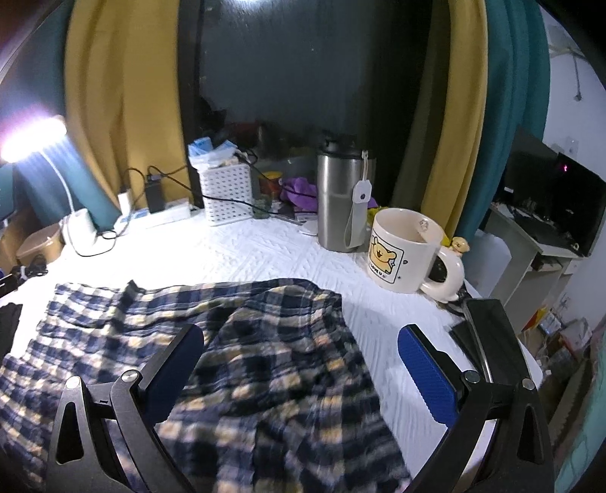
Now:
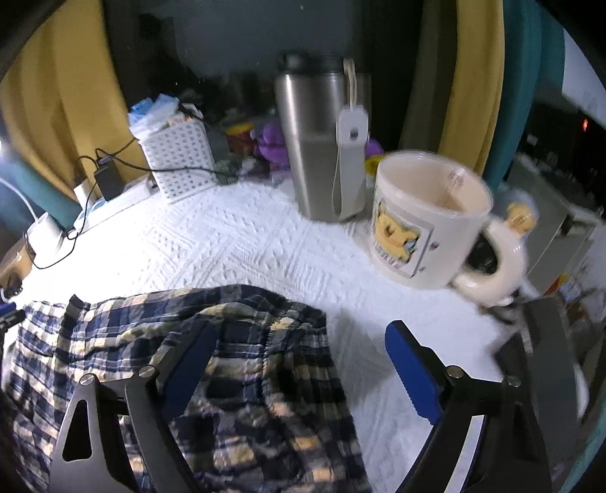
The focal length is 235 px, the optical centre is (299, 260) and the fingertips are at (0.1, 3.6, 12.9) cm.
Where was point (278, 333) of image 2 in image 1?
[319, 301]
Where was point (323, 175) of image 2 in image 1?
[340, 220]
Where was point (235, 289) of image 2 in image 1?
[289, 281]
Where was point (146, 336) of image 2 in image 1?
[223, 306]
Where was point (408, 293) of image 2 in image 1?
[392, 295]
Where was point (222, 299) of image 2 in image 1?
[281, 284]
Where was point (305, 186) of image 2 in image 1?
[326, 226]
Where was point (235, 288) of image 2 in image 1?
[288, 280]
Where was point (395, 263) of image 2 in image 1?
[382, 274]
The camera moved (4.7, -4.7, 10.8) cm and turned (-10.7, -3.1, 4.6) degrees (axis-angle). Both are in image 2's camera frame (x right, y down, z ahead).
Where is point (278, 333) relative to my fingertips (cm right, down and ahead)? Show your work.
Same point in image 1: (319, 301)
Lens distortion: small
Without the rotation = (319, 301) rotated by (10.7, 3.1, -4.6) degrees = (333, 255)
Parallax in y = 255 - 333 = -78 px
Pixels from centre = 255 - 260 = -5 px
Depth = (focal length * move down - pixels from centre * move ahead) / parallax = (235 * (-4.7) - (-5) * 10.8) / (-78) = (-1104.5 - (-54)) / (-78) = -1050.5 / (-78) = 13.5 cm
Right of the camera = (x - centre x) * depth / focal length = (278 - 299) * 13.5 / 235 = -1.2 cm
Down from the camera = (y - centre y) * depth / focal length = (333 - 260) * 13.5 / 235 = 4.2 cm
From the fingertips = (right, down, depth) - fingertips = (-1.2, 4.2, 13.5) - (0.1, 3.6, 12.9) = (-1.3, 0.6, 0.6) cm
Between the fingers? yes
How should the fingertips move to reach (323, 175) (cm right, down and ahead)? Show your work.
Same point in image 1: (340, 220)
Lens distortion: small
Without the rotation = (340, 220) rotated by (10.7, 3.1, -4.6) degrees = (350, 168)
Parallax in x = 350 - 323 = 27 px
Pixels from centre = 350 - 299 = 51 px
Depth = (focal length * move right - pixels from centre * move ahead) / parallax = (235 * 4.7 - 51 * 10.8) / 27 = (1104.5 - 550.8) / 27 = 553.7 / 27 = 20.5 cm
Right of the camera: about 2.1 cm
Down from the camera: about -7.8 cm
From the fingertips = (right, down, depth) - fingertips = (2.1, -7.8, 20.5) - (0.1, 3.6, 12.9) = (2.0, -11.4, 7.6) cm
Between the fingers? no
